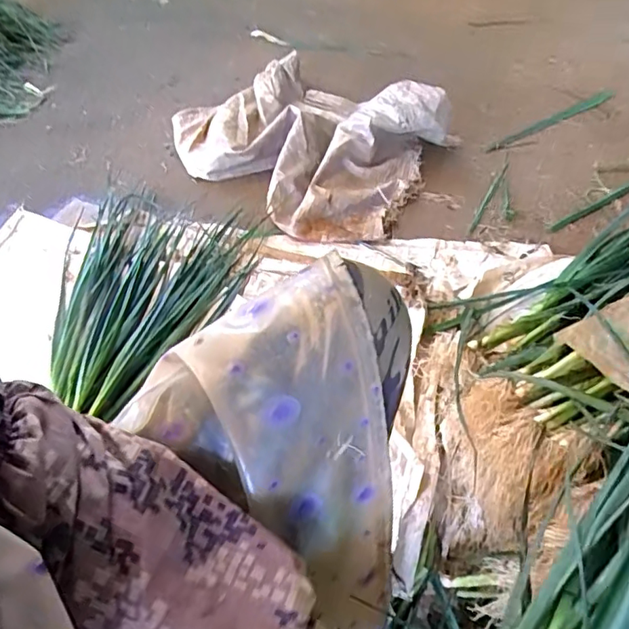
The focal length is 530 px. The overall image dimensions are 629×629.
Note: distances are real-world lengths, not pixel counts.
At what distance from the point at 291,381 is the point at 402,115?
86.4cm

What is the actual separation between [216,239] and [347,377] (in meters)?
0.734

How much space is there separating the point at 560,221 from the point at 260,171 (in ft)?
2.053

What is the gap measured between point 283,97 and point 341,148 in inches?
11.97

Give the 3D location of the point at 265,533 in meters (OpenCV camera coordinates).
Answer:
(-0.032, 0.143, 0.347)

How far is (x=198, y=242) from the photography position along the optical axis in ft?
3.462

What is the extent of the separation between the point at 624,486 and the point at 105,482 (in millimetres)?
437

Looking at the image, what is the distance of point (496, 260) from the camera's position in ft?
3.217

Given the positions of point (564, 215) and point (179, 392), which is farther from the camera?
point (564, 215)

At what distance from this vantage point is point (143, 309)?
0.949m

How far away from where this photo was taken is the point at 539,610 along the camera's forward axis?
0.405 metres

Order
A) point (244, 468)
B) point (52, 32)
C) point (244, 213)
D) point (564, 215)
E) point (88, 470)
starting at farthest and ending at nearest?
point (52, 32)
point (244, 213)
point (564, 215)
point (244, 468)
point (88, 470)

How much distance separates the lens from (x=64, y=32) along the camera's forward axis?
5.698 feet

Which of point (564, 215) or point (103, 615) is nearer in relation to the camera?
point (103, 615)

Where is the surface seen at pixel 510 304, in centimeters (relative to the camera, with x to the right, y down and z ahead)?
(32.2, -1.6, 87.3)

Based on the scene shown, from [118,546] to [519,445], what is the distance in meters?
0.452

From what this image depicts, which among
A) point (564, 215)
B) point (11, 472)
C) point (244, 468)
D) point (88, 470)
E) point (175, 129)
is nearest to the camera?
point (11, 472)

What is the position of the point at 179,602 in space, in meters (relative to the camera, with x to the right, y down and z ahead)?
(-0.077, 0.166, 0.306)

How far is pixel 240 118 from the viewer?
129.4 centimetres

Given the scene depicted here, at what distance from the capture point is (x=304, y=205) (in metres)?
1.050

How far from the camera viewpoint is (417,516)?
65.7cm

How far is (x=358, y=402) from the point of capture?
394mm

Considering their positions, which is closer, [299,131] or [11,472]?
[11,472]
